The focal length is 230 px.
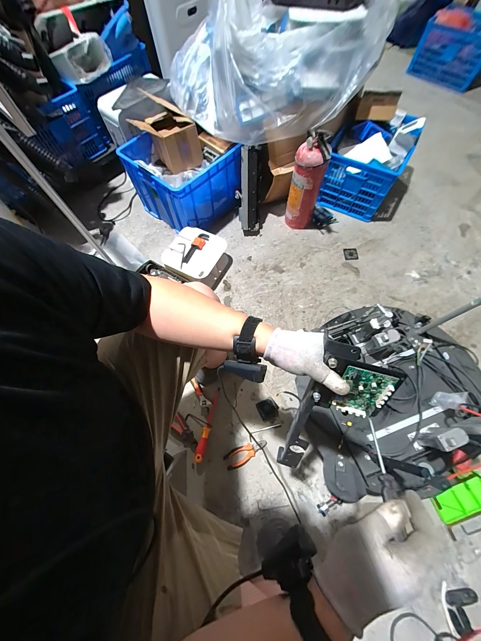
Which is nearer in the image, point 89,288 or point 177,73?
point 89,288

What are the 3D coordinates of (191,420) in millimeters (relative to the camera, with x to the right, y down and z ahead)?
(-182, 371, 859)

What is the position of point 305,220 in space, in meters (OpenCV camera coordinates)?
(0.327, -0.500, 1.157)

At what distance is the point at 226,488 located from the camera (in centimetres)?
77.1

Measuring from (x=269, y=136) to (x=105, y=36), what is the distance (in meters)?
0.943

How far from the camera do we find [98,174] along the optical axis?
131.2cm

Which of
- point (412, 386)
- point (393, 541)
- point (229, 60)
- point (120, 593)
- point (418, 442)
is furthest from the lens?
point (229, 60)

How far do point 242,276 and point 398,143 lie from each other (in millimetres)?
917

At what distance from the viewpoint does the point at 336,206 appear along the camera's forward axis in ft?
4.061

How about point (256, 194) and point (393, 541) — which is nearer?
point (393, 541)

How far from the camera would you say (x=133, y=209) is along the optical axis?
1.283 m

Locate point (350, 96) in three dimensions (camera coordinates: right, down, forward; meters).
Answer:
(0.433, -0.884, 0.913)

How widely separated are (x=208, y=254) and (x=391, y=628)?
52.43 inches

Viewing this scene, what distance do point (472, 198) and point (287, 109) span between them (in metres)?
1.159

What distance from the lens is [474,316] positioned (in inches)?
38.43

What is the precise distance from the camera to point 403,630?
639mm

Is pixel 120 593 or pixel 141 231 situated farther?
pixel 141 231

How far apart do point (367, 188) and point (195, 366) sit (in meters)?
1.160

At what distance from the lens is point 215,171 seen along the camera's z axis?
1032 mm

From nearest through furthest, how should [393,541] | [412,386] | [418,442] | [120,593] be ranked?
[393,541], [120,593], [418,442], [412,386]

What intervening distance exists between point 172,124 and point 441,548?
1.760 m

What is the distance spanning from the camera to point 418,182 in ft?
4.354

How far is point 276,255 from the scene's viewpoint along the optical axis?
1154 mm
